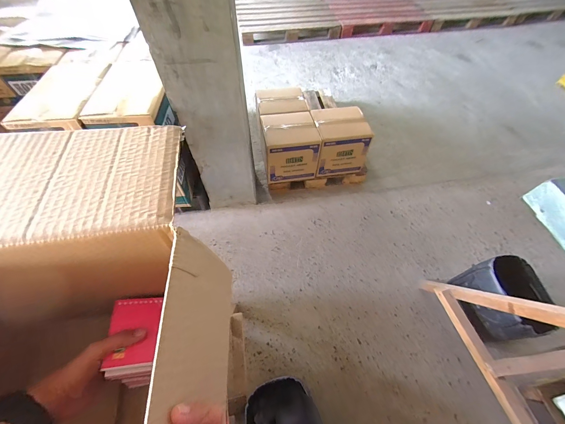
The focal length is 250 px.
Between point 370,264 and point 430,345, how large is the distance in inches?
17.99

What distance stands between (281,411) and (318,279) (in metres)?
0.601

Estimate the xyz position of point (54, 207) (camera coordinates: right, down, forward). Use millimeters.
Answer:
(-196, -4, 211)

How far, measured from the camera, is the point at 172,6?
0.715m

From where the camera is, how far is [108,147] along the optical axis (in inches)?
10.14

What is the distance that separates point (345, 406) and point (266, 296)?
57.6 cm

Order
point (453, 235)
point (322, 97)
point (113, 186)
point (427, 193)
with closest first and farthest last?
point (113, 186) → point (453, 235) → point (427, 193) → point (322, 97)

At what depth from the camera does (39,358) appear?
14.99 inches

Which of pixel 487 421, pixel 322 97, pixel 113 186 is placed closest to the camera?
pixel 113 186

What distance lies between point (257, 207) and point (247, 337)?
2.491 feet

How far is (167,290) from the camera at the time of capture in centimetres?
18.3

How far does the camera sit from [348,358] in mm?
1145

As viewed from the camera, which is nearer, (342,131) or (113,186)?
(113,186)

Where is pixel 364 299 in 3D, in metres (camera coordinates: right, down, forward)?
(0.436, 0.464, 1.300)

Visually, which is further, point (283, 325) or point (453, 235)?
point (453, 235)

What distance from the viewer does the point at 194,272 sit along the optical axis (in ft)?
0.707

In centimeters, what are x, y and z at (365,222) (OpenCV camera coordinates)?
(51.9, 6.8, 154.1)

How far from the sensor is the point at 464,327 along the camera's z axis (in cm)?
101.2

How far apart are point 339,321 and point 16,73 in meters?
1.943

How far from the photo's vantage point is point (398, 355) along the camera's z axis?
1.159 m

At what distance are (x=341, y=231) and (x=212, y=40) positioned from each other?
1.146 m

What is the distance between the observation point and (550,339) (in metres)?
1.074

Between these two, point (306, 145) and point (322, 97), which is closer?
point (306, 145)
